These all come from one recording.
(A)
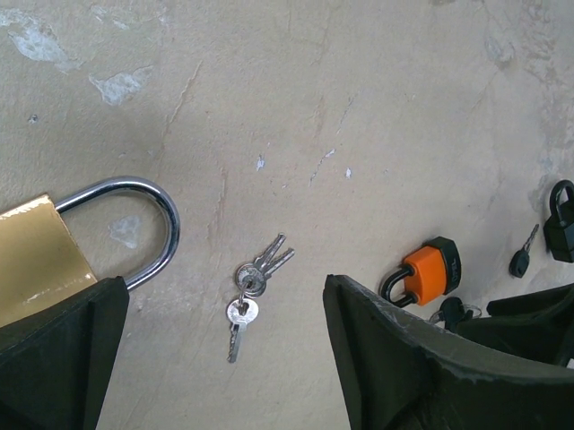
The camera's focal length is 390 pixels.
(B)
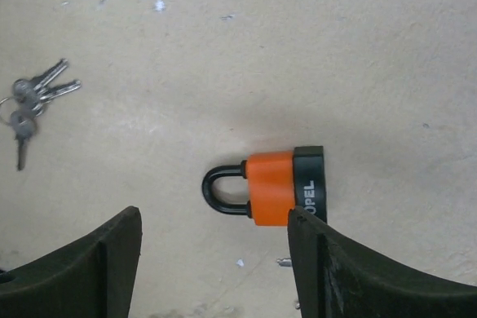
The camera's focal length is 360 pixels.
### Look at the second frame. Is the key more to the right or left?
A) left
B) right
A)

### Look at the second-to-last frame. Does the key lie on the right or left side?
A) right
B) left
A)

